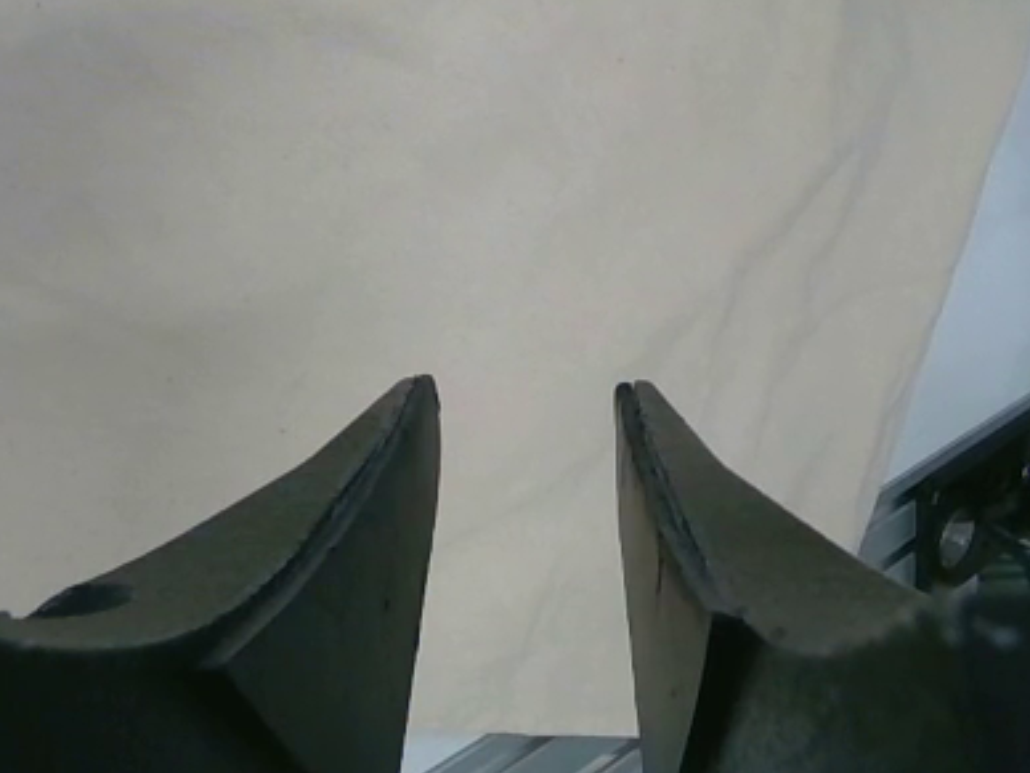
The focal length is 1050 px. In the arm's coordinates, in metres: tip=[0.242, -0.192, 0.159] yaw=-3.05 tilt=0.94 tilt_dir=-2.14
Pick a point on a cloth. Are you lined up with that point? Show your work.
Cloth: at (248, 25)
Spot straight below the gripper: (186, 259)
Offset right in the image ~ 0.018 m
Offset up in the image ~ 0.057 m
Image right, in the arm's axes = (cos(yaw), sin(yaw)) = (cos(-3.05), sin(-3.05)) = (-0.996, -0.091)
Image up, in the arm's axes = (-sin(yaw), cos(yaw)) = (0.091, -0.996)
Move = offset right * image right + offset up * image up = 0.018 * (-0.996, -0.091) + 0.057 * (0.091, -0.996) = (-0.013, -0.058) m
Goal = tip + move = (0.242, -0.192) + (-0.013, -0.058) = (0.229, -0.250) m
Distance to move = sqrt((-0.013)**2 + (-0.058)**2) = 0.059 m
Lined up (within 0.02 m)? 0.059 >= 0.02, so no
